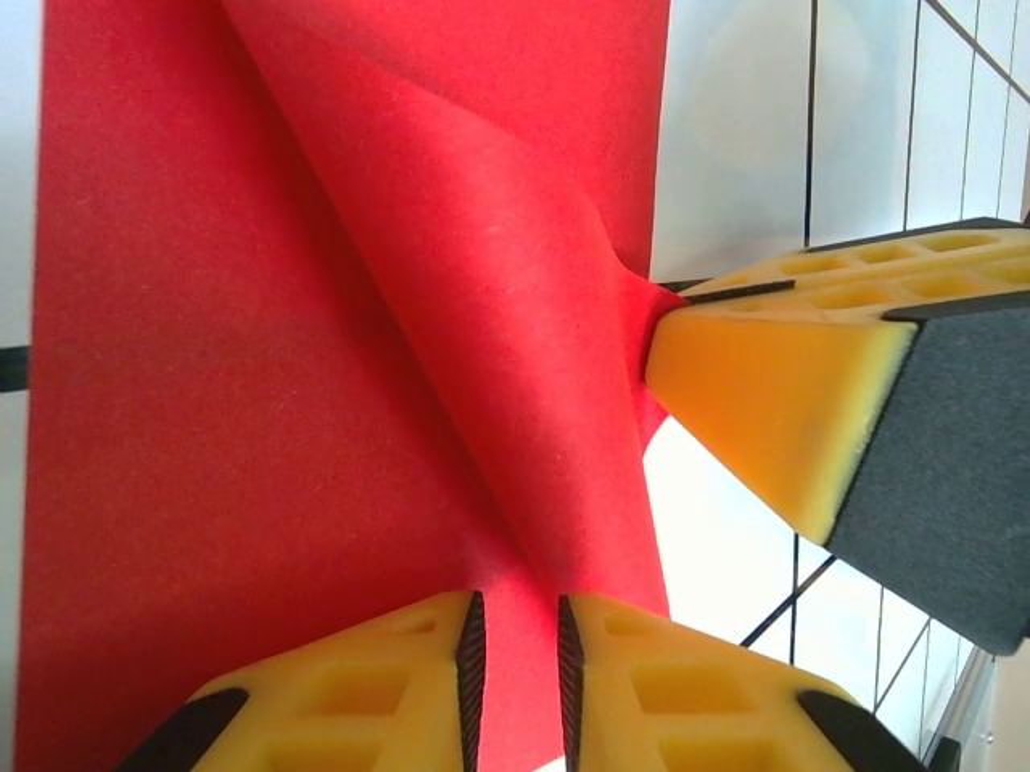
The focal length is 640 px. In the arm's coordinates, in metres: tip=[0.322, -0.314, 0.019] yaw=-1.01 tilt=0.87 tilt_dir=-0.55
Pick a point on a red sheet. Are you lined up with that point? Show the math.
Red sheet: at (341, 333)
Where the gripper would land if lowered vertically: (480, 603)
Error right in the image ≈ -0.023 m
Error up in the image ≈ 0.043 m
Image right, in the arm's axes = (cos(yaw), sin(yaw)) = (cos(-1.01), sin(-1.01)) = (0.532, -0.847)
Image up, in the arm's axes = (-sin(yaw), cos(yaw)) = (0.847, 0.532)
Move = error right × image right + error up × image up = -0.023 × (0.532, -0.847) + 0.043 × (0.847, 0.532) = (0.024, 0.042) m
Goal = tip + move = (0.322, -0.314) + (0.024, 0.042) = (0.346, -0.272) m
Distance to move = √(0.024² + 0.042²) = 0.048 m
Lined up (within 0.02 m)? 0.048 ≥ 0.02, so no
